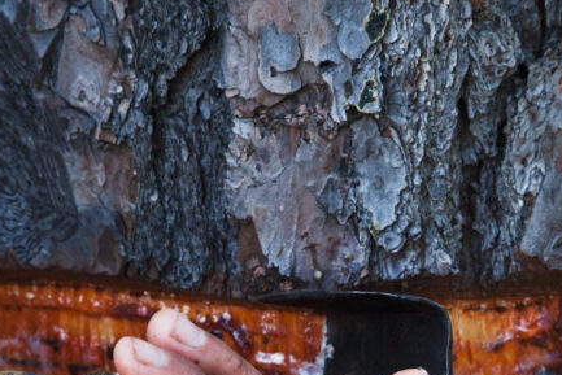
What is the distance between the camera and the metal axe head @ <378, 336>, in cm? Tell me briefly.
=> Looking through the camera, the metal axe head @ <378, 336> is about 54.2 cm away.
